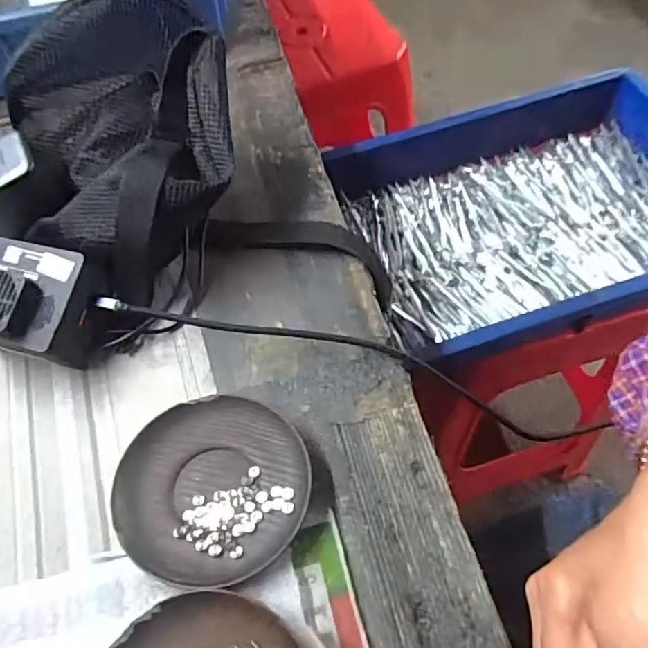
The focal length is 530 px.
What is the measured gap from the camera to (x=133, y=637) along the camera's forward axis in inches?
10.60

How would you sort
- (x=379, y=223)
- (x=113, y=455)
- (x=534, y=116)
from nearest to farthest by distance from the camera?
1. (x=113, y=455)
2. (x=379, y=223)
3. (x=534, y=116)

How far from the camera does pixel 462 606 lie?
28.8cm

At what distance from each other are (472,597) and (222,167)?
1.093ft

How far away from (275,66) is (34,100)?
232 millimetres

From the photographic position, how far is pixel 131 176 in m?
0.377

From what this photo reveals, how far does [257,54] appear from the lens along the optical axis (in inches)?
22.46

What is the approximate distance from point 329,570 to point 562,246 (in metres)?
0.432

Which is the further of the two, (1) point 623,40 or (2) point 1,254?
(1) point 623,40

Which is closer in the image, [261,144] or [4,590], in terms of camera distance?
[4,590]

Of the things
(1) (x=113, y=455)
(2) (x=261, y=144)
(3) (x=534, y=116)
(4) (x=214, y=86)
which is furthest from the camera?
(3) (x=534, y=116)

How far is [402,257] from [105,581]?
405 millimetres

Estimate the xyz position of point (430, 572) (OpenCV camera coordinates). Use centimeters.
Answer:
(6.1, 14.3, 29.8)

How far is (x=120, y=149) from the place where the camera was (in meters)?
0.473

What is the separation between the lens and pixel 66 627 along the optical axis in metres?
0.287

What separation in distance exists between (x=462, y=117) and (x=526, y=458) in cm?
53.1

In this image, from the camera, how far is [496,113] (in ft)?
2.093

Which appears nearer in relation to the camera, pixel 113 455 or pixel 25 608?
pixel 25 608

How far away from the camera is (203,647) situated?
0.272 m

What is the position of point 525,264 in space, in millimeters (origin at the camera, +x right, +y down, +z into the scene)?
(210, -60, 566)

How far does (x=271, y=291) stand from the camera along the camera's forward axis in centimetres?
41.0

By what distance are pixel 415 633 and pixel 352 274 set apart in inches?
9.72

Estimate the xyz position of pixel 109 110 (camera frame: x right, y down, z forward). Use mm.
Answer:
(-180, -176, 457)
